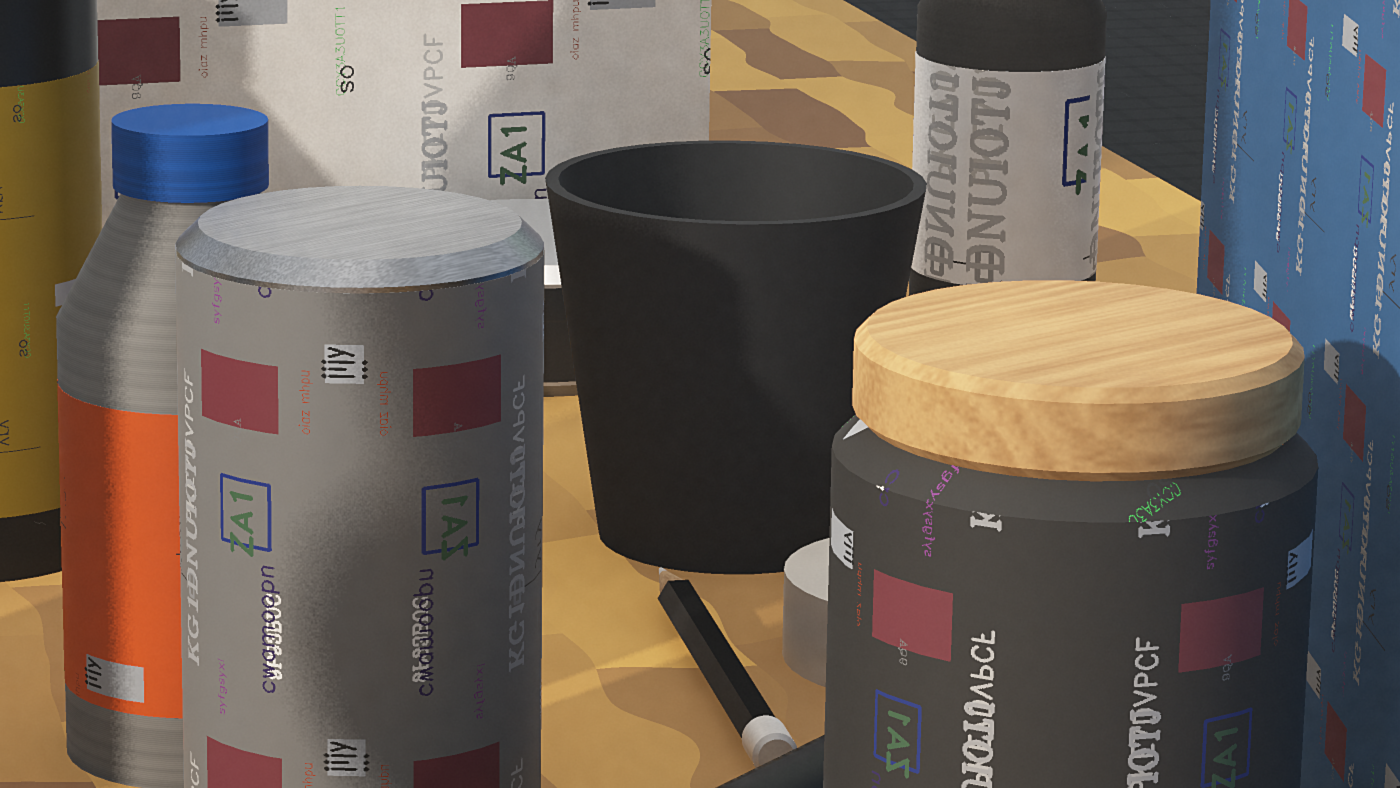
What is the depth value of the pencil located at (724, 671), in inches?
34.9 in.
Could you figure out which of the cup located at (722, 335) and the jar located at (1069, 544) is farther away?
The cup.
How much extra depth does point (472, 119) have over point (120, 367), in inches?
14.3 in.
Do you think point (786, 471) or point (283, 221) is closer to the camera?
Point (283, 221).
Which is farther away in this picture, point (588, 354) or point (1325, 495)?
Point (588, 354).
